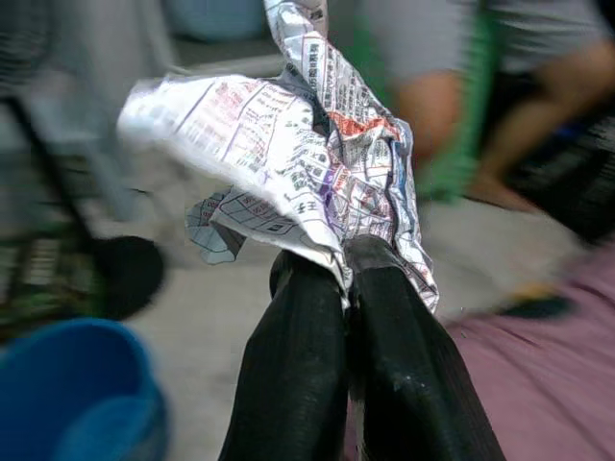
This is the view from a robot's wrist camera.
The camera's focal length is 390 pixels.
Which object has the greater depth, the spot at column 415, row 325 or the spot at column 491, row 60? Answer in a sentence. Between the spot at column 415, row 325 and the spot at column 491, row 60, the object deeper in the scene is the spot at column 491, row 60.
Which object has the greater depth, the spot at column 189, row 378 or the spot at column 420, row 285? Answer in a sentence. Between the spot at column 189, row 378 and the spot at column 420, row 285, the object deeper in the scene is the spot at column 189, row 378.
Which object has the greater depth, the spot at column 346, row 223 or the spot at column 305, row 199? Answer in a sentence. Between the spot at column 346, row 223 and the spot at column 305, row 199, the object deeper in the scene is the spot at column 346, row 223.
